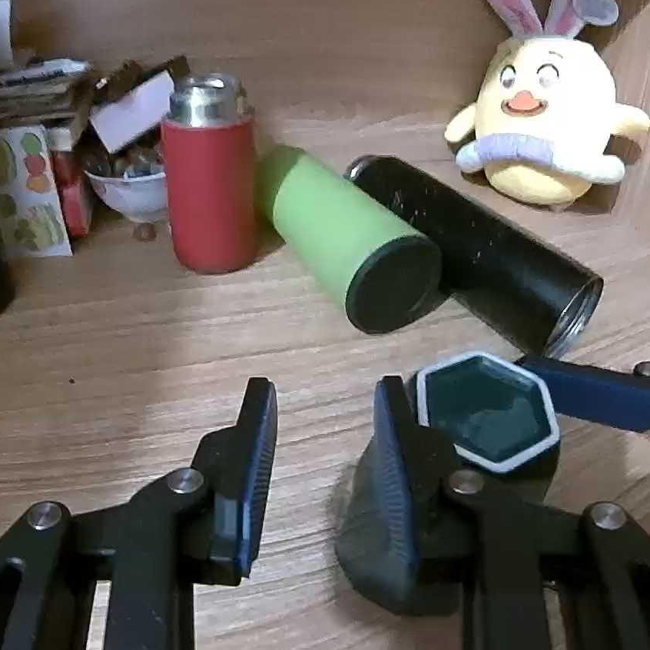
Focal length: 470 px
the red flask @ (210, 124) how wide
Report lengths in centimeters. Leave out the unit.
6
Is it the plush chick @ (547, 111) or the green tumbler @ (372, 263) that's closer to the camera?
green tumbler
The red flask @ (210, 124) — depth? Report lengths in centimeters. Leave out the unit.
27
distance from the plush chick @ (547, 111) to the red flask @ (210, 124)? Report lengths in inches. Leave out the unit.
12
